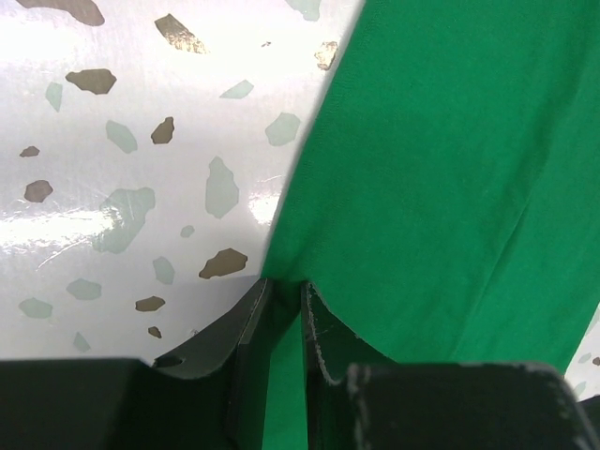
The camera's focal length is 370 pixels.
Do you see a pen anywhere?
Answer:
No
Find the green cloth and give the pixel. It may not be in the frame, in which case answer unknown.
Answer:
x=450, y=169
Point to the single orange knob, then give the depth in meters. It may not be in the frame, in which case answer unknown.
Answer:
unknown
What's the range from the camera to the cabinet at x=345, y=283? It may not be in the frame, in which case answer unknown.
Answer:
unknown
